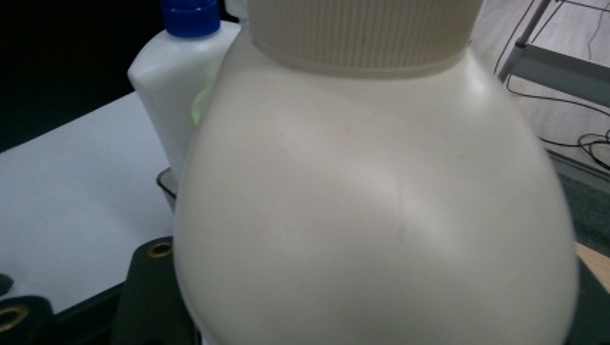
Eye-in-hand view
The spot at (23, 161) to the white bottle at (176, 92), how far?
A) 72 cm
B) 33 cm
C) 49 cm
B)

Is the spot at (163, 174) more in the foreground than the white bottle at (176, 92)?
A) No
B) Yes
A)

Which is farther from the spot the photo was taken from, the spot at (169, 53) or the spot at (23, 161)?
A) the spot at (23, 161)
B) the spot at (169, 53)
A)

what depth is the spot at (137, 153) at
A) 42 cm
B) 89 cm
A)

